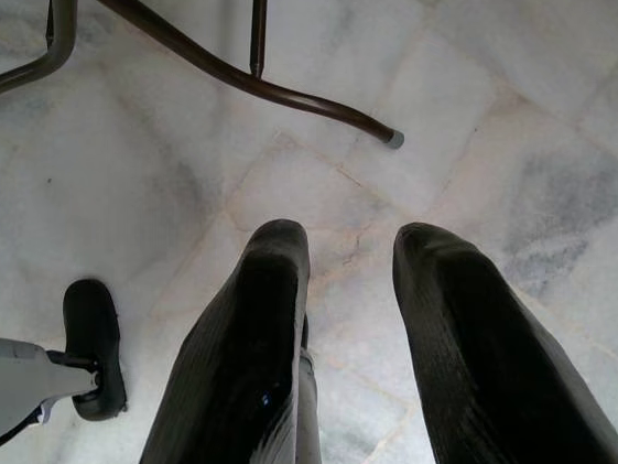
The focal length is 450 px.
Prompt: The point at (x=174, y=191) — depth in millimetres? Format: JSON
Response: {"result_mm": 668}

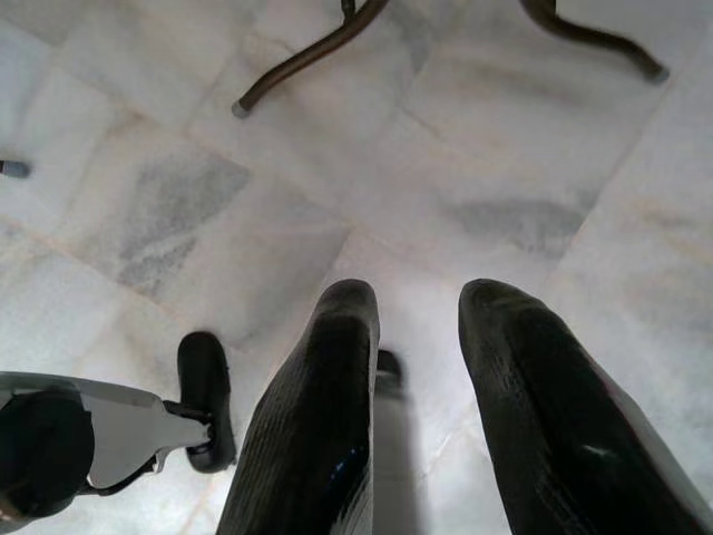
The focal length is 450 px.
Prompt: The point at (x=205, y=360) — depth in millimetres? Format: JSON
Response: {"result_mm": 639}

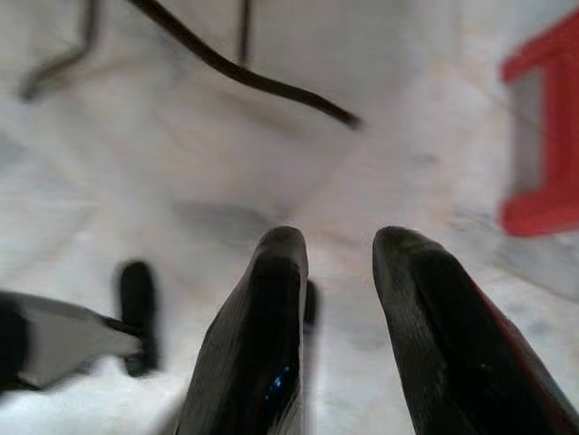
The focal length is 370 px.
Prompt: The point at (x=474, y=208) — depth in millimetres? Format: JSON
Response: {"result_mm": 651}

